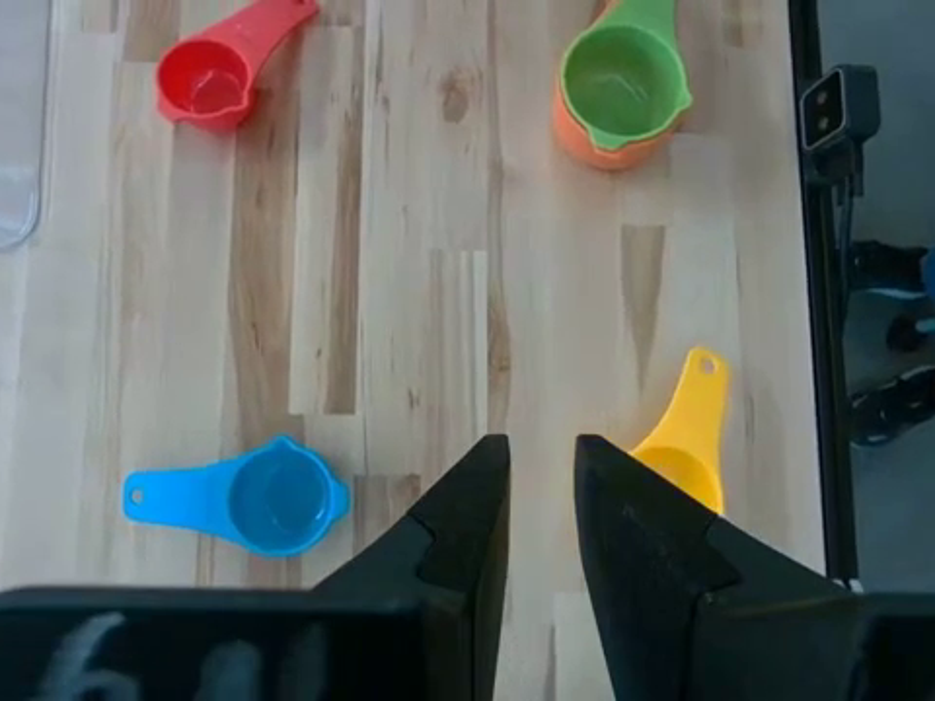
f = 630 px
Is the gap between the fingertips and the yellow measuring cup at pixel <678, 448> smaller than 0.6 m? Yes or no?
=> yes
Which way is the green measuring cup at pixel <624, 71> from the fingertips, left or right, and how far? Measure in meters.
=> 0.080 right
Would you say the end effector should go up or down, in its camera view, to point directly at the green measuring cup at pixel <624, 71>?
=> up
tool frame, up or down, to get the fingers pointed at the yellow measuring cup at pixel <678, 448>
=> down
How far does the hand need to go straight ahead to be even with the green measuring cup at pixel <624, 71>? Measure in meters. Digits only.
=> 0.379
